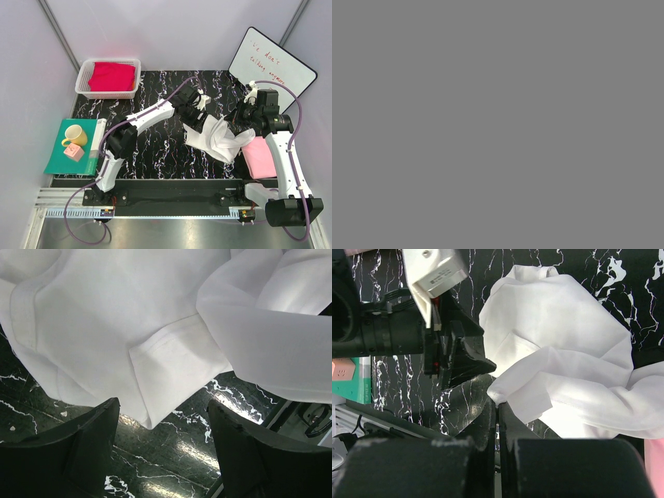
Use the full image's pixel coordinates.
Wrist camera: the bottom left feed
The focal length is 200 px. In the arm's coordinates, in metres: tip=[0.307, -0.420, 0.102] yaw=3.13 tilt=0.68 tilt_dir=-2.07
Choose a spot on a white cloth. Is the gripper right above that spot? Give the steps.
White cloth: pixel (156, 368)
Going straight down, the gripper lands at: (144, 380)
Error right in the picture ≈ 0.014 m
Error up in the picture ≈ 0.009 m
Picture right, in the arm's axes = (cos(yaw), sin(yaw)) = (cos(3.13), sin(3.13)) = (-1.000, 0.012)
Picture up, in the arm's axes = (-sin(yaw), cos(yaw)) = (-0.012, -1.000)
Move = error right × picture right + error up × picture up = 0.014 × (-1.000, 0.012) + 0.009 × (-0.012, -1.000) = (-0.014, -0.009) m
Goal = tip + move = (0.307, -0.420) + (-0.014, -0.009) = (0.293, -0.429) m
Length of the move = √((-0.014)² + (-0.009)²) = 0.017 m
Lined up (within 0.02 m)? 0.017 < 0.02, so yes
